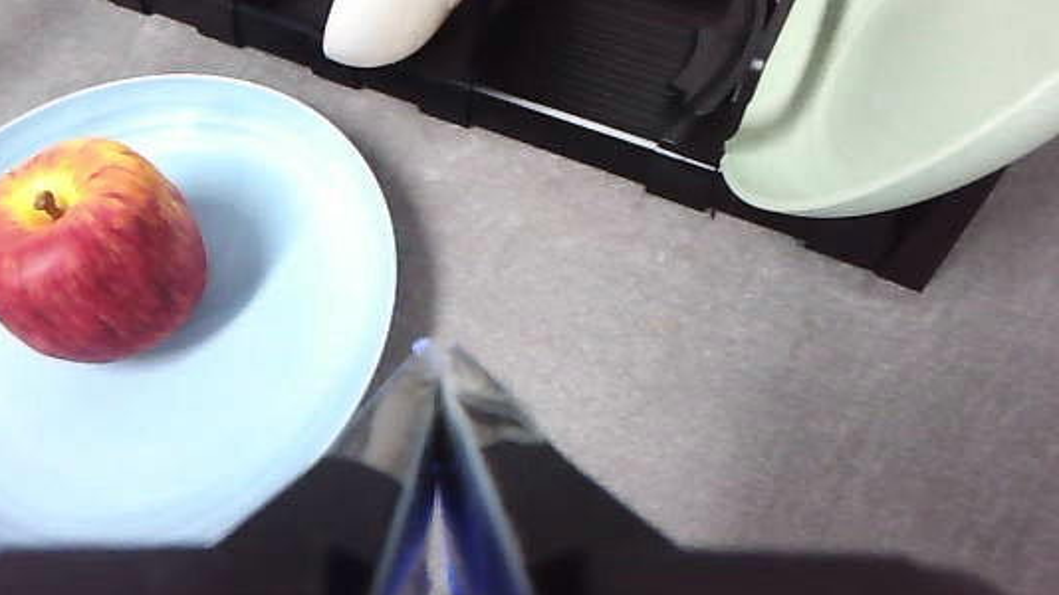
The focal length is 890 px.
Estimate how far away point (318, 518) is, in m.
0.083
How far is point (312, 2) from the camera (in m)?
0.414
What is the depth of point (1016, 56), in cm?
25.3
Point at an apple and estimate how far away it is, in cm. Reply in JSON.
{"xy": [82, 244], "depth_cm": 27.6}
